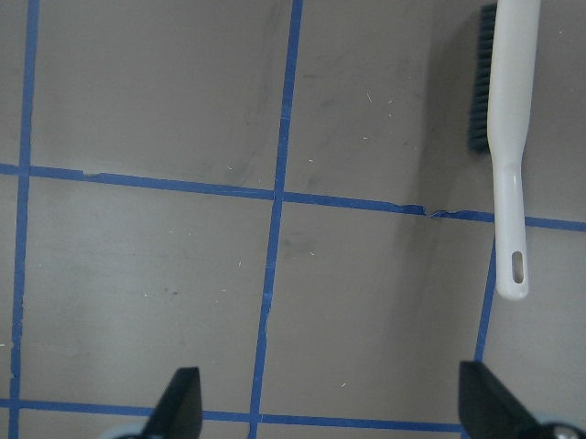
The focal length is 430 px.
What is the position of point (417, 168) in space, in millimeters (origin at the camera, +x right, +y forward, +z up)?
(127, 435, 54)

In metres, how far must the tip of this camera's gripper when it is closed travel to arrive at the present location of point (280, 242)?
0.276

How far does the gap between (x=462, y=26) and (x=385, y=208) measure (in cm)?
19.5

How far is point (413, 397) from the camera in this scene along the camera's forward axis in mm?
466

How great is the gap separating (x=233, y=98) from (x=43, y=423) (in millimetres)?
388

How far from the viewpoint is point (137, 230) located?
1.382 ft

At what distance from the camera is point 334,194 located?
1.416 ft

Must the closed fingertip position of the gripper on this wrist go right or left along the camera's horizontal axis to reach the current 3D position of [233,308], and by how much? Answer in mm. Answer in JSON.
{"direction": "left", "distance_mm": 74}

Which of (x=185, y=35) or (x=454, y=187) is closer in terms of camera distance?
(x=185, y=35)

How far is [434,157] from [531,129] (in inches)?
4.18

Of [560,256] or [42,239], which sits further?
[560,256]

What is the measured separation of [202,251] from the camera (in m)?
0.428

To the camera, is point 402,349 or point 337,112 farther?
point 402,349

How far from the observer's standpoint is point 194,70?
0.407m

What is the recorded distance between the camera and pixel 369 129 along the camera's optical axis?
42.6 centimetres

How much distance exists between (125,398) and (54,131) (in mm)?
278

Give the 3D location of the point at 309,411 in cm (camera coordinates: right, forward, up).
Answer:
(1.7, 45.8, -20.5)

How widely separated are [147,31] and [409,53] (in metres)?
0.253

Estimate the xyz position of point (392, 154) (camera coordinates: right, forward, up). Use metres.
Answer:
(0.099, 0.431, 0.068)

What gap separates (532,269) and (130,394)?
0.447 meters

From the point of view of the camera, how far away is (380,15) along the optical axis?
41.3 cm

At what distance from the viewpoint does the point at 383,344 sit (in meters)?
0.455

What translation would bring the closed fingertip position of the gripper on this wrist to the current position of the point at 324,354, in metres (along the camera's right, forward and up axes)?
(0.020, 0.291, -0.084)

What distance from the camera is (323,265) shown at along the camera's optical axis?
44.0cm

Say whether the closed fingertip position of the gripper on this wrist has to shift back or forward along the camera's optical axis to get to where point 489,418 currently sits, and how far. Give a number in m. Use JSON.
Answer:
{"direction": "back", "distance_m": 0.038}
